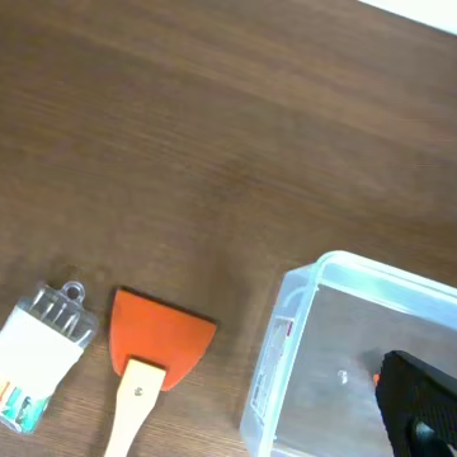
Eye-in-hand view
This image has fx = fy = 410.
Turning the image 90 degrees clockwise, in which half would the wooden handle land, bottom or top? Top
Splitting the photo down the middle, which half would be wrong to throw away if the wooden handle is needed, right or left? Left
